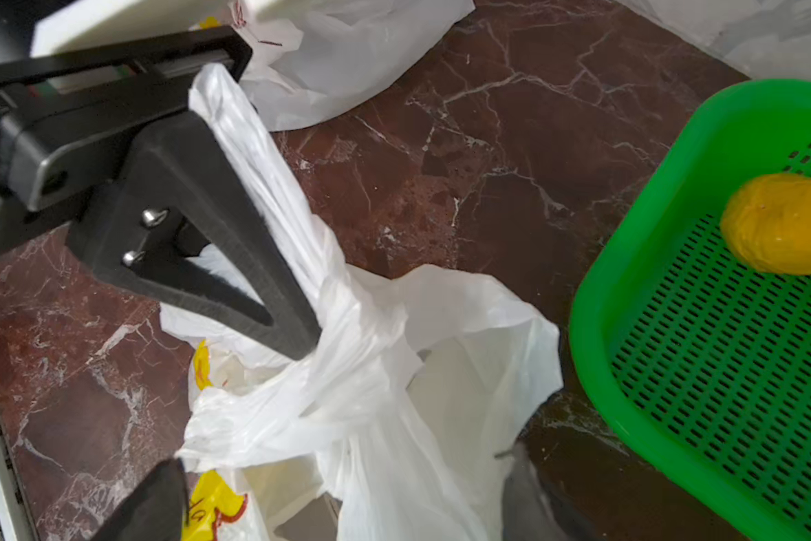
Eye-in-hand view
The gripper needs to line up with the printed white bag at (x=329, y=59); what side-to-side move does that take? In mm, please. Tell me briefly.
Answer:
It comes to 15 mm left.
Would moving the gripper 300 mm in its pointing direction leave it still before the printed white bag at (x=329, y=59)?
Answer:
yes
